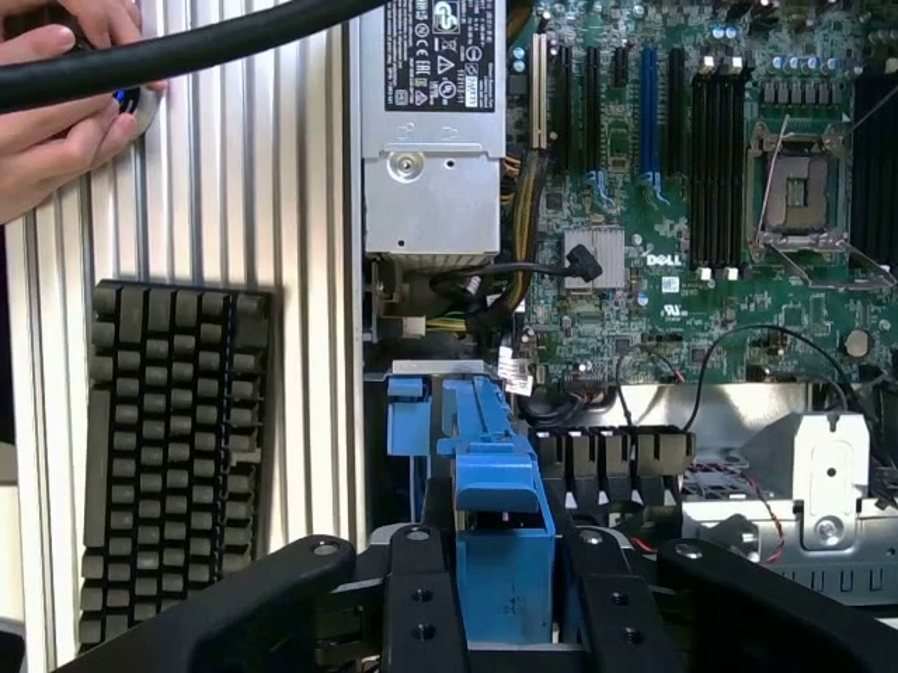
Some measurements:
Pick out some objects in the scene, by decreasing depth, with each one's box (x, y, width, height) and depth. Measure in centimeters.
CPU socket: [745, 121, 152, 168]; 41.3 cm
black RAM slot: [689, 74, 56, 195]; 40.8 cm
green motherboard: [508, 0, 390, 383]; 40.8 cm
black RAM slot: [664, 48, 22, 127]; 39.9 cm
black RAM slot: [582, 46, 20, 126]; 39.8 cm
black RAM slot: [553, 46, 21, 125]; 39.6 cm
black keyboard: [79, 282, 193, 367]; 39.1 cm
black cable connector: [567, 244, 36, 39]; 35.0 cm
blue plastic bracket: [387, 377, 45, 80]; 27.2 cm
silver power supply: [361, 0, 146, 269]; 25.3 cm

